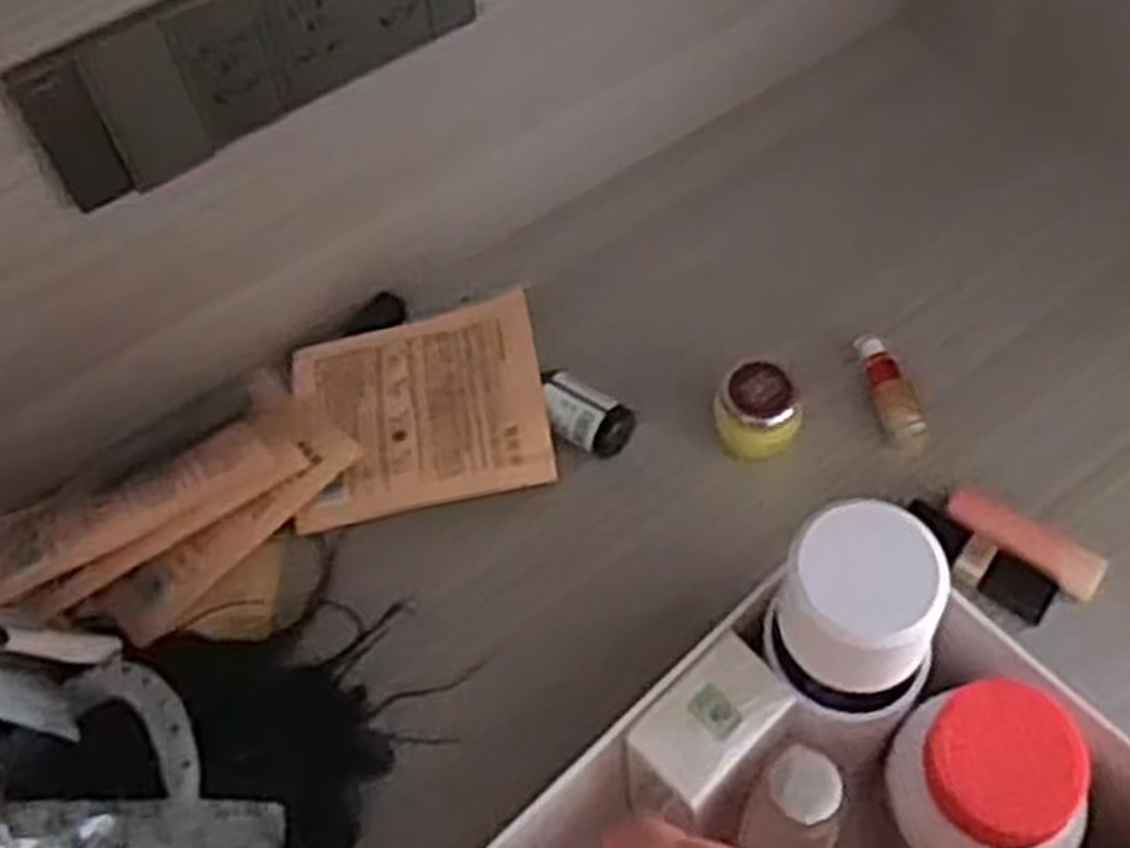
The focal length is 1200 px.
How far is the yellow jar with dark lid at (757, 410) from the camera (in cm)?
58.7
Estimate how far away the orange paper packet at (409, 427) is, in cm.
60.1
